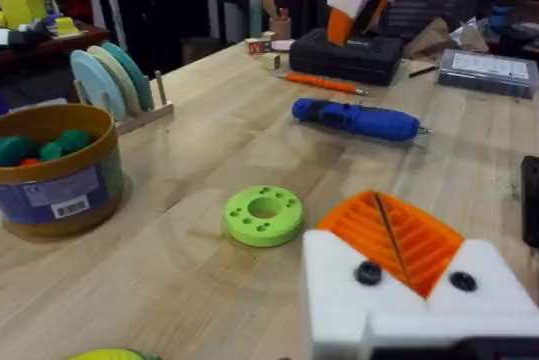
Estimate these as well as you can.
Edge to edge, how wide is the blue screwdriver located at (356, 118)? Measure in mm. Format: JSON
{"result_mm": 46}
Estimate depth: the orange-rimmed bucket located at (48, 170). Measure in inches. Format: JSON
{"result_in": 13.3}
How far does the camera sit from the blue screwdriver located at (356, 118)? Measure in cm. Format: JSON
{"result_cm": 58.0}
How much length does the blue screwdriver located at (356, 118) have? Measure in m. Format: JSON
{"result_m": 0.209}
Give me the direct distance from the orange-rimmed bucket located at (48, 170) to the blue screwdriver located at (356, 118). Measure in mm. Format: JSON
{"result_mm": 421}
